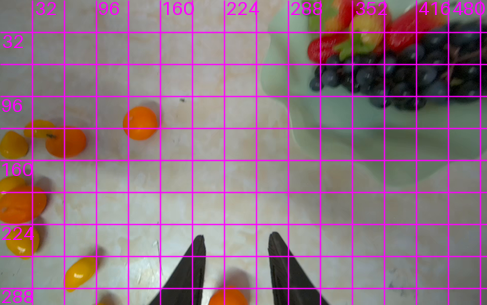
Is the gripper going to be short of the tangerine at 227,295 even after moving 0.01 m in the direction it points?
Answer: Yes.
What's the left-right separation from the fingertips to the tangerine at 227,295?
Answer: 0.007 m to the left.
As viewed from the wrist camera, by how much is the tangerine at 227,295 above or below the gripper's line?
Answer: Go 0.112 m down.
